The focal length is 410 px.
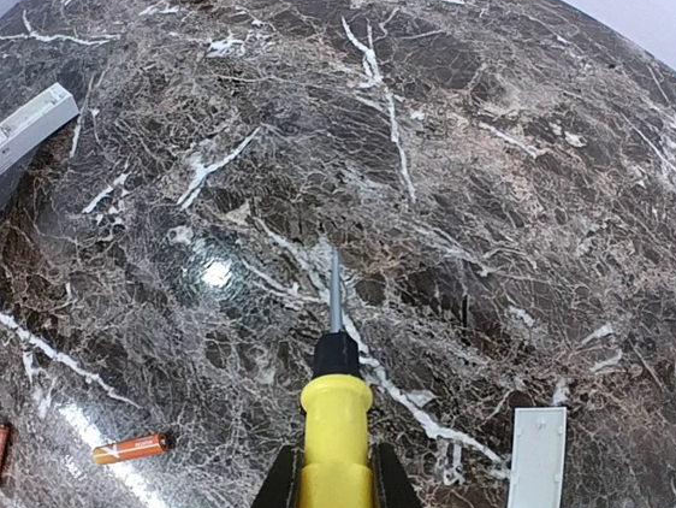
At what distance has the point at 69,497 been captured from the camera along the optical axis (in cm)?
17.0

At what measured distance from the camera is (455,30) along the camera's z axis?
278mm

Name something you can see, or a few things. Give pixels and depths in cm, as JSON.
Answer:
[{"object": "batteries", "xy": [134, 448], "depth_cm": 17.3}, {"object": "screwdriver", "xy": [336, 409], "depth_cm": 9.4}]

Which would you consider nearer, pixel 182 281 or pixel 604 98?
pixel 182 281

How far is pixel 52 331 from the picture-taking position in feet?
0.68

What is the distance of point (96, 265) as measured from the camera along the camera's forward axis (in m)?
0.22

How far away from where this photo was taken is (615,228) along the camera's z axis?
0.705 ft

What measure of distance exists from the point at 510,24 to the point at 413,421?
304mm

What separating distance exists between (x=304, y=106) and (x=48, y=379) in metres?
0.23

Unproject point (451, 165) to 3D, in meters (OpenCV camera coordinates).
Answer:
(0.067, -0.052, 0.233)

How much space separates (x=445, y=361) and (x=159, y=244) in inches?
6.64

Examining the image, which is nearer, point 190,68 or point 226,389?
point 226,389

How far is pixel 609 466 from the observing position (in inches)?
6.56

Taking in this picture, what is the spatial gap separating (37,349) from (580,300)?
0.32 metres

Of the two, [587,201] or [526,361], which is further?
[587,201]

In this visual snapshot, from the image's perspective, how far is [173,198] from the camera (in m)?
0.23

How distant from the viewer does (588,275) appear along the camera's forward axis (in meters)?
0.21

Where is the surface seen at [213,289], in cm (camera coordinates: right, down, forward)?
(-6.6, 1.9, 21.2)
